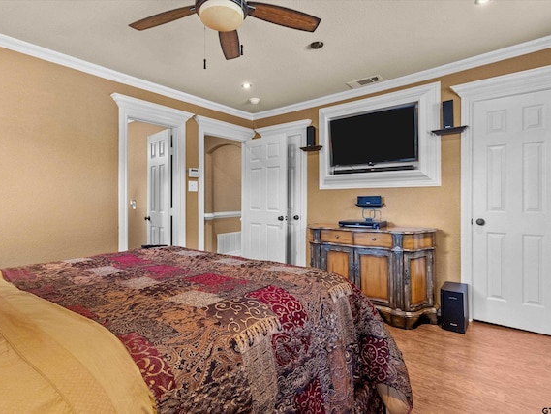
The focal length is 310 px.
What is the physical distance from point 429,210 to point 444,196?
21cm

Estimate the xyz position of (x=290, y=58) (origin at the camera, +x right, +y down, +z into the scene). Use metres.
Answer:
(0.14, -1.41, 3.01)

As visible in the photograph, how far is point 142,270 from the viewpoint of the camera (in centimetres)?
167

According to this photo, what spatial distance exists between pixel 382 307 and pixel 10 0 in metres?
3.87

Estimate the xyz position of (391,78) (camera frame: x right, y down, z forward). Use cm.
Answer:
(128, -142, 353)

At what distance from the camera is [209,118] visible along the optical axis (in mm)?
4281

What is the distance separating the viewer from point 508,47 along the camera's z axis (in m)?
2.89

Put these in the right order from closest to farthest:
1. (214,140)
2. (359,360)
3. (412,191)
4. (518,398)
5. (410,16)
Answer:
1. (359,360)
2. (518,398)
3. (410,16)
4. (412,191)
5. (214,140)

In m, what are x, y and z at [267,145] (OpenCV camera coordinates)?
(-0.12, -0.88, 4.54)

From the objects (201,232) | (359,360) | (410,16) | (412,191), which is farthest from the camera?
(201,232)

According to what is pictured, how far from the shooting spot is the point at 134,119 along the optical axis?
3.50 m

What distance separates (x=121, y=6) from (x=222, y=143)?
3379 millimetres

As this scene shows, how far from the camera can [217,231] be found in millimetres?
5601

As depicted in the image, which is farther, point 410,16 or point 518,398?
point 410,16

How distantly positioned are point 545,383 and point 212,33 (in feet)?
11.2

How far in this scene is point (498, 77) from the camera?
3.01m

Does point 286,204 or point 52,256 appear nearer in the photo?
point 52,256

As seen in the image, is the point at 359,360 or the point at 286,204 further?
the point at 286,204

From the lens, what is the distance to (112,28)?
7.97 ft

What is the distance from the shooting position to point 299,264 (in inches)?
172

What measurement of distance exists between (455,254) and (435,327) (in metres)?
0.76

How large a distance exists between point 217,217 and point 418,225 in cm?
332

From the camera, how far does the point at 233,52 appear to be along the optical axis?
7.09 feet
